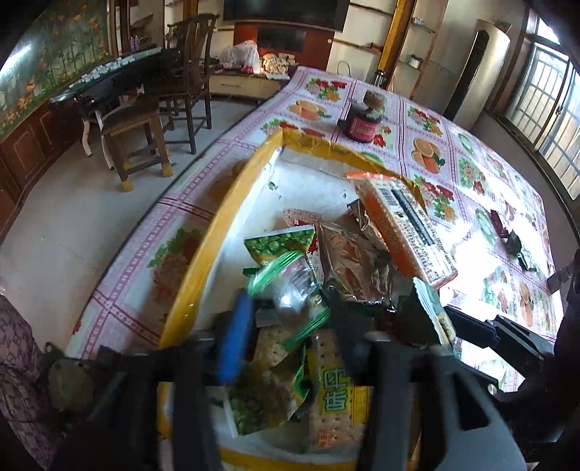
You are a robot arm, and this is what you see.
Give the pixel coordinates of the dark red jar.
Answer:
(364, 121)
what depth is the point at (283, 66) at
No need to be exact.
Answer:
About 1.66 meters
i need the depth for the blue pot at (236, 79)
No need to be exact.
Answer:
Not visible
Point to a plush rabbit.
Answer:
Not found
